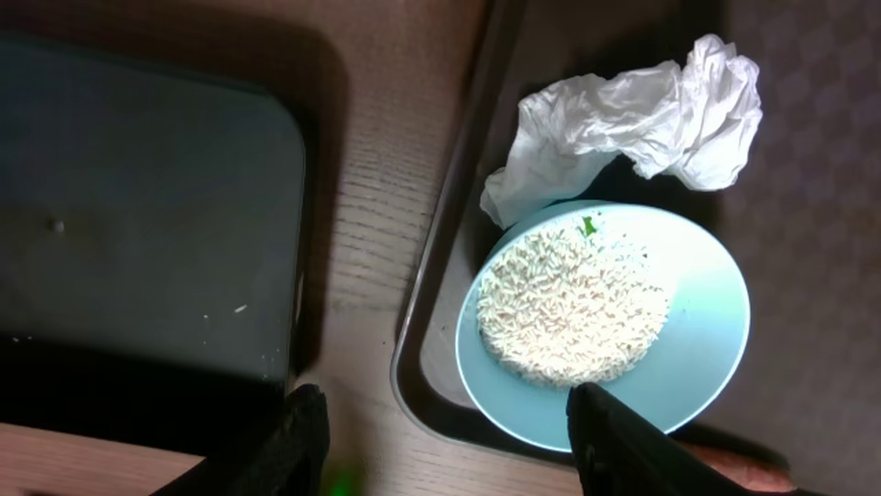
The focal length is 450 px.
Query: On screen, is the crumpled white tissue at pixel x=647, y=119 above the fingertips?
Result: Yes.
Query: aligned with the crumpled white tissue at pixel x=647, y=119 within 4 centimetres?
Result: No.
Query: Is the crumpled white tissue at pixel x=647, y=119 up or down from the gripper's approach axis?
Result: up
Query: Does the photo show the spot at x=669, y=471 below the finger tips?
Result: Yes.
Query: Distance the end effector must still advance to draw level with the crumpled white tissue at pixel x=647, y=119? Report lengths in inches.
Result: 3.7
